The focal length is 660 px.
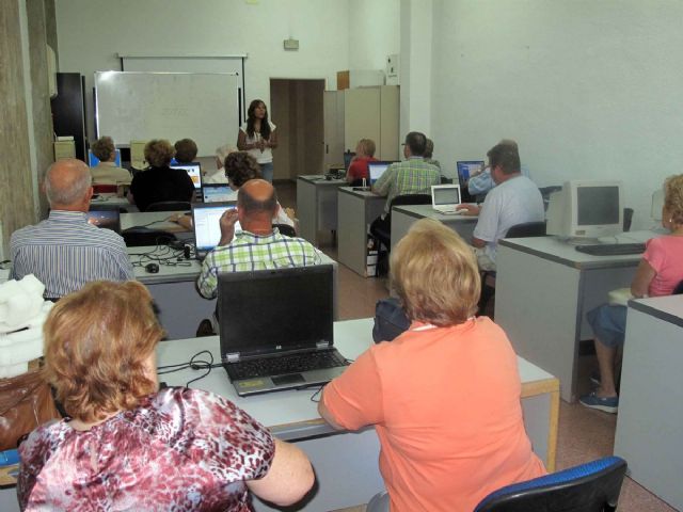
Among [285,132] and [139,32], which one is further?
[285,132]

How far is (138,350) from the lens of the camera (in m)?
1.17

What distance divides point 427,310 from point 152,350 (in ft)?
2.18

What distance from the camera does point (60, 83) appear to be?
930 centimetres

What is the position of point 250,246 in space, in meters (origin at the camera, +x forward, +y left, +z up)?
(2.69, 0.37, 0.04)

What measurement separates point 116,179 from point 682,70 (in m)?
4.91

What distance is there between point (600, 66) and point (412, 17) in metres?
3.15

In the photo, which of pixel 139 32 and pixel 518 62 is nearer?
pixel 518 62

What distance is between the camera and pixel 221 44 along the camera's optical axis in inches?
408

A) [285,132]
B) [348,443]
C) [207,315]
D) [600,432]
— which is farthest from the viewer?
[285,132]

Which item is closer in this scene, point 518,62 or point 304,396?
point 304,396

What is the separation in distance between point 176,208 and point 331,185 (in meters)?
2.25

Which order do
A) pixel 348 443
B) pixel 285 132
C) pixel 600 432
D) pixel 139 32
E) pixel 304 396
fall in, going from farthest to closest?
pixel 285 132 → pixel 139 32 → pixel 600 432 → pixel 348 443 → pixel 304 396

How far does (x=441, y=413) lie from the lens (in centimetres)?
147

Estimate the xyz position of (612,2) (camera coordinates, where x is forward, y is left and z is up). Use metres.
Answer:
(5.04, -2.06, 1.93)

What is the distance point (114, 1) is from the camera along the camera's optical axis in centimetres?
980

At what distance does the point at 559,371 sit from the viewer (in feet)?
12.1

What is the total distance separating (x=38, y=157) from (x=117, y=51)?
4527 millimetres

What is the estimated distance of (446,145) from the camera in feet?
25.3

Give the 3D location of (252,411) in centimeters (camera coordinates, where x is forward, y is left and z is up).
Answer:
(185, 25, -43)

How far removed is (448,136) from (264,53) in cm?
424

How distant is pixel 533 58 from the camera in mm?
6070

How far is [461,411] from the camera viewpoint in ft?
4.84
